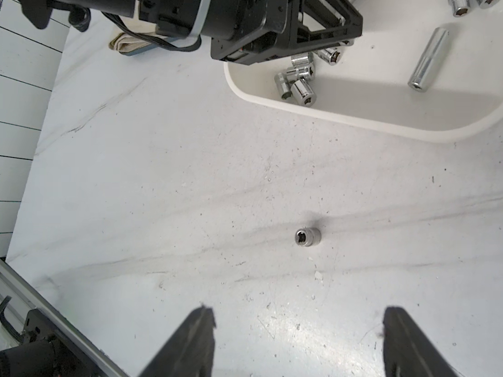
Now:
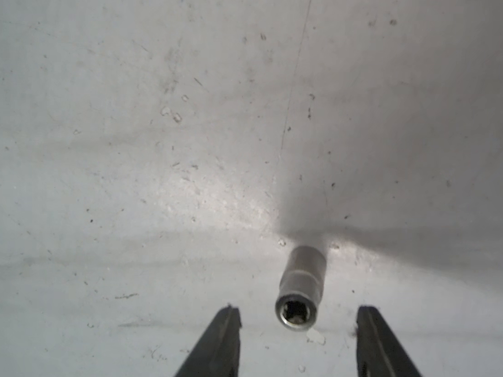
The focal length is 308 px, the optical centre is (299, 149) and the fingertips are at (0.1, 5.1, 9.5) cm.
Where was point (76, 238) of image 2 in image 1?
[225, 235]
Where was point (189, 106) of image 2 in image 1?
[273, 174]
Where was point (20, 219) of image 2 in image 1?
[206, 229]
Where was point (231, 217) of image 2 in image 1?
[285, 218]
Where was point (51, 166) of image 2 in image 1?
[222, 204]
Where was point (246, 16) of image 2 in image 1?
[293, 143]
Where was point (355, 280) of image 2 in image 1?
[332, 242]
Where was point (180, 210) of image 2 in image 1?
[267, 217]
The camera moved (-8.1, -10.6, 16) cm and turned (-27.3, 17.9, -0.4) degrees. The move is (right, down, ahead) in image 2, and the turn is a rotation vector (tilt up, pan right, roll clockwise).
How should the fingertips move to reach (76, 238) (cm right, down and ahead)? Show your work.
Same point in image 1: (225, 235)
Lens distortion: small
With the camera's turn undone = (225, 235) rotated by (27.3, -17.9, 0.4) degrees = (112, 84)
Parallax in y = 84 - 238 = -154 px
Pixels from centre = 84 - 149 = -65 px
Depth = (focal length · move down - pixels from centre · move ahead) / parallax = (308 · (-10.6) - (-65) · 16) / (-154) = (-3264.8 - (-1040)) / (-154) = -2224.8 / (-154) = 14.4 cm
Right of the camera ≈ -10.4 cm
Down from the camera ≈ 3.9 cm
From the fingertips = (right, down, depth) - fingertips = (-10.4, 3.9, 14.4) - (0.1, 5.1, 9.5) = (-10.5, -1.2, 4.9) cm
Between the fingers? no
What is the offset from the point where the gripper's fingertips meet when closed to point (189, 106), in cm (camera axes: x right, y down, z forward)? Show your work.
Same point in image 1: (273, 174)
Lens distortion: small
With the camera's turn undone = (273, 174) rotated by (27.3, -17.9, 0.4) degrees = (162, 14)
Parallax in y = 14 - 106 = -92 px
Pixels from centre = 14 - 149 = -135 px
Depth = (focal length · move down - pixels from centre · move ahead) / parallax = (308 · (-10.6) - (-135) · 16) / (-92) = (-3264.8 - (-2160)) / (-92) = -1104.8 / (-92) = 12.0 cm
Right of the camera = (x - centre x) · depth / focal length = (189 - 299) · 12.0 / 308 = -4.3 cm
Down from the camera = (y - centre y) · depth / focal length = (106 - 149) · 12.0 / 308 = -1.7 cm
From the fingertips = (right, down, depth) - fingertips = (-4.3, -1.7, 12.0) - (0.1, 5.1, 9.5) = (-4.4, -6.8, 2.5) cm
Between the fingers? no
